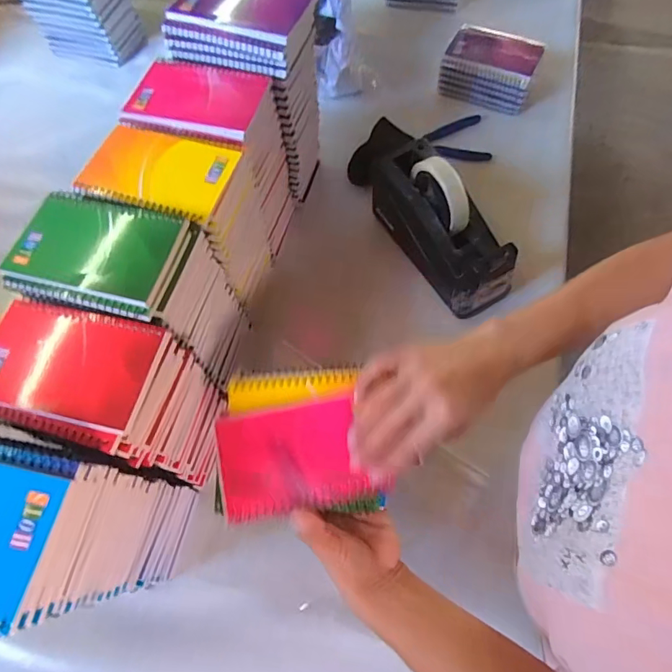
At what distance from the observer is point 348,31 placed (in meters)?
0.654

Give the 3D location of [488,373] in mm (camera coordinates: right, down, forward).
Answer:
(117, 29, 348)

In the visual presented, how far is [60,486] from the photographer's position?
274 millimetres

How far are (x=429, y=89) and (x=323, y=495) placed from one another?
2.040ft

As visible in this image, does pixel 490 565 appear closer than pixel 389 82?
Yes

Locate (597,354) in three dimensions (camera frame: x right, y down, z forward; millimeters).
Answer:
(160, 12, 276)

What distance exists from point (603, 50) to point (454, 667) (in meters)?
2.239

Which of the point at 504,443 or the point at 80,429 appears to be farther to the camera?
the point at 504,443

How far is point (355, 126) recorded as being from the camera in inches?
27.91

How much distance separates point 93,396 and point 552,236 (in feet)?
1.780

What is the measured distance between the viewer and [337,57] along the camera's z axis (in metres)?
0.652

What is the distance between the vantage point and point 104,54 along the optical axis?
762 mm

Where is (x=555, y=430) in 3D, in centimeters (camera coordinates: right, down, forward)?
(15.0, 6.5, 30.8)

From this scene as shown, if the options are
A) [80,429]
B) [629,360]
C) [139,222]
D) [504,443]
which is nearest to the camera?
[629,360]

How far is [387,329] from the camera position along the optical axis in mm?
715

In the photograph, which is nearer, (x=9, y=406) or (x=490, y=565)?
(x=9, y=406)

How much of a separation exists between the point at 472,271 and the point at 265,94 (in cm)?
27.8

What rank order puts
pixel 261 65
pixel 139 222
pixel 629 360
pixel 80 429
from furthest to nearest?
1. pixel 261 65
2. pixel 139 222
3. pixel 80 429
4. pixel 629 360

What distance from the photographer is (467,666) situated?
0.310 m

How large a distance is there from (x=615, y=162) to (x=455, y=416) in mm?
1712

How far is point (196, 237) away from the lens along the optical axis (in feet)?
1.266

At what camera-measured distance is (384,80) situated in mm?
699

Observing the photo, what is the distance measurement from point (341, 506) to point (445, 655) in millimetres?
123
